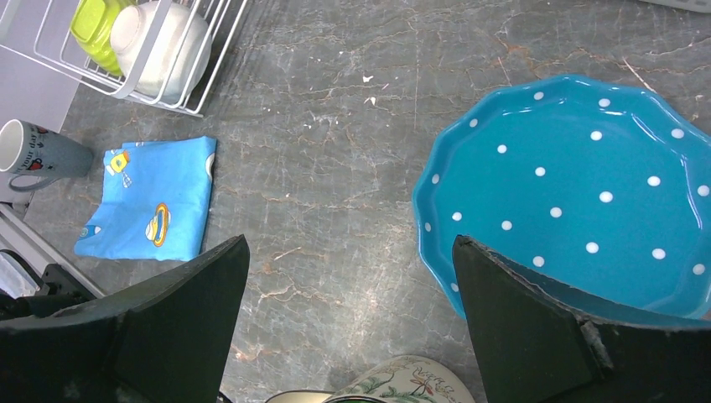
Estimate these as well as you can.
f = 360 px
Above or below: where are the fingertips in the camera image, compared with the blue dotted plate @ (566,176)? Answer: Below
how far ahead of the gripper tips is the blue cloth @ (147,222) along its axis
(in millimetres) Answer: About 169 millimetres
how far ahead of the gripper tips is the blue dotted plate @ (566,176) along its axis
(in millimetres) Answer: About 100 millimetres
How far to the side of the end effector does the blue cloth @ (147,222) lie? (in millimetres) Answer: Left 243 millimetres
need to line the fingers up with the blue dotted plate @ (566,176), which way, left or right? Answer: Right
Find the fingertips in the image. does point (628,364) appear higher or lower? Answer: Lower
